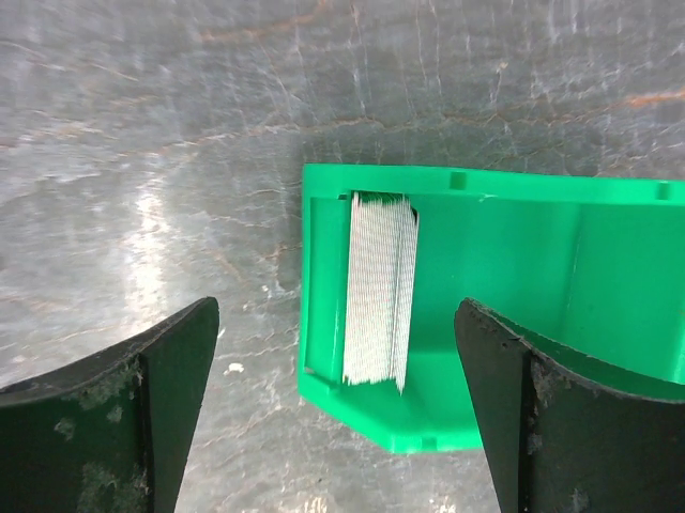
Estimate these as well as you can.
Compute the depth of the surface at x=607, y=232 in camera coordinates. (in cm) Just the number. 23.8
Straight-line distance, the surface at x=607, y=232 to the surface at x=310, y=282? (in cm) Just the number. 17.3
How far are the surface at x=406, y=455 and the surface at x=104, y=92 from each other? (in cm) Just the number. 27.6
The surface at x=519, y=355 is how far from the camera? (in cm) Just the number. 9.8
